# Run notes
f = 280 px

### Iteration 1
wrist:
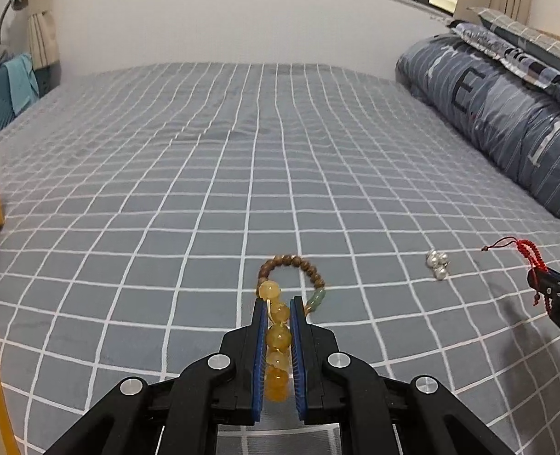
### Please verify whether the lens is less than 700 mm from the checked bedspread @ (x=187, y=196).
yes

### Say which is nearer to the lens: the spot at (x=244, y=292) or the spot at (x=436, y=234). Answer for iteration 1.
the spot at (x=244, y=292)

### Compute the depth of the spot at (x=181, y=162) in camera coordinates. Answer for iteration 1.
397 mm


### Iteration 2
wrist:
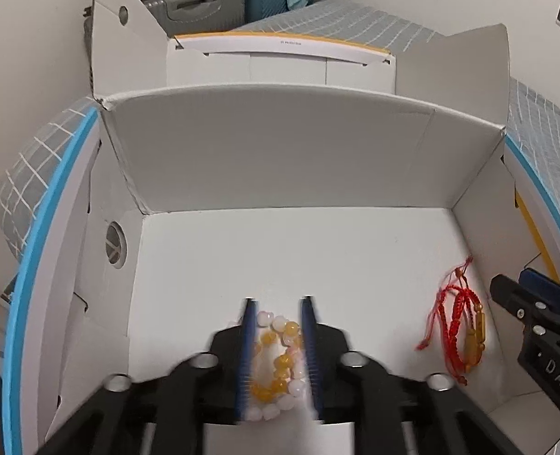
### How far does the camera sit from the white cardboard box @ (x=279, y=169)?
219 mm

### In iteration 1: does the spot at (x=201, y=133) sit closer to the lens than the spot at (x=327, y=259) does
no


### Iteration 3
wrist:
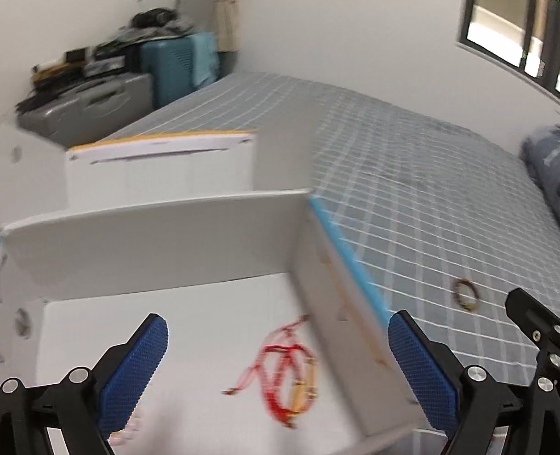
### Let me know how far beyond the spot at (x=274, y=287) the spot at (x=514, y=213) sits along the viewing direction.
313 mm

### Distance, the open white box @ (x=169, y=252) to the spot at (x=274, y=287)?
131 mm

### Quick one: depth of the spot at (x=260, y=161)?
464 mm

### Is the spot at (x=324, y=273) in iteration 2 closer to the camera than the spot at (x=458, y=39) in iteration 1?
yes


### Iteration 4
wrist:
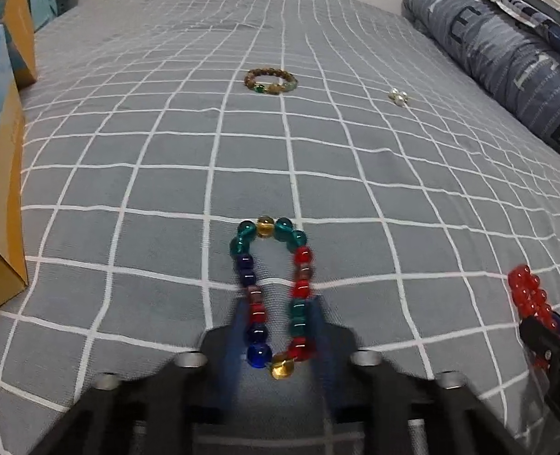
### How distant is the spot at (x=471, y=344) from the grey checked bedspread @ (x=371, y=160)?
142 mm


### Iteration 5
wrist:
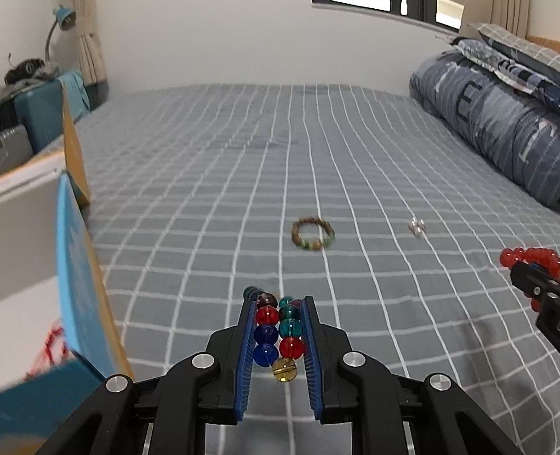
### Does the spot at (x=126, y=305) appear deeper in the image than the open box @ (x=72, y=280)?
yes

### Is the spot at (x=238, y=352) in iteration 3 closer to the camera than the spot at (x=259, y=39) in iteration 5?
yes

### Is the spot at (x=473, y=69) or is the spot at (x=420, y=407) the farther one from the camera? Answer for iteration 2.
the spot at (x=473, y=69)

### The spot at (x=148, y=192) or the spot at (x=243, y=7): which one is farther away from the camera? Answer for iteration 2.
the spot at (x=243, y=7)

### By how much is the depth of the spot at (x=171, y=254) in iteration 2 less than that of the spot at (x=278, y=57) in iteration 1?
705 mm

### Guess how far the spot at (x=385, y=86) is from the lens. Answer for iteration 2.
383 mm

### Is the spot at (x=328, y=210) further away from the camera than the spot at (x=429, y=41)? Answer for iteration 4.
no

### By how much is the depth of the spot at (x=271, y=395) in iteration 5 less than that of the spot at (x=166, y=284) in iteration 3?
117 mm

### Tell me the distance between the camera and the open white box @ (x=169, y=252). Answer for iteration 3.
275 mm

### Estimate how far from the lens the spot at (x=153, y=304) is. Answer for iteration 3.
289 mm

